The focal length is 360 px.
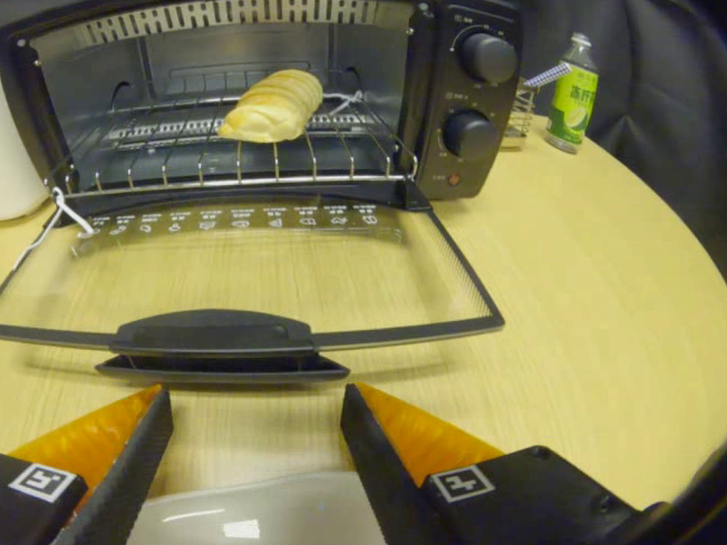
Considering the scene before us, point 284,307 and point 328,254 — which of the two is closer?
point 284,307

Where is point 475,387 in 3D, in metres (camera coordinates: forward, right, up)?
(0.177, 0.064, -0.069)

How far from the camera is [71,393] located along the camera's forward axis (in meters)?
0.127

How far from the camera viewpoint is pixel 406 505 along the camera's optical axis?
0.244 feet

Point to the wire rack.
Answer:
[207, 154]

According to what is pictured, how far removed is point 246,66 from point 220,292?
321 millimetres

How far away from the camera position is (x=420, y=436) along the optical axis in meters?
0.110

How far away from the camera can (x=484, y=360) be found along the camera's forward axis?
0.190 m

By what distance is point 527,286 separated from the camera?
234 millimetres

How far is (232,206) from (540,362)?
247mm

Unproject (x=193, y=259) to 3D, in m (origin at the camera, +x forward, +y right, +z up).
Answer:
(0.211, -0.108, 0.009)

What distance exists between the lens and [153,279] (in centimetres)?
19.4

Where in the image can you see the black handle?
(213, 338)

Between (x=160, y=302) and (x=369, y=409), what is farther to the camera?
(x=160, y=302)

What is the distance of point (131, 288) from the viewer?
186 millimetres

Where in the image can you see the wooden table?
(598, 315)

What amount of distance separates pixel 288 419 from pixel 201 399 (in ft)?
0.142

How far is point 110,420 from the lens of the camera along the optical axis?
0.095 metres

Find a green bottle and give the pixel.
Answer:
(573, 95)

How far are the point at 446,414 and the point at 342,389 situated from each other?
0.056 m

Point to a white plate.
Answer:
(252, 544)

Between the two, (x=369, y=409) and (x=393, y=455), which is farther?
(x=369, y=409)

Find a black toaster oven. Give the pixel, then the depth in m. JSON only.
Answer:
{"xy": [475, 87], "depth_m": 0.196}
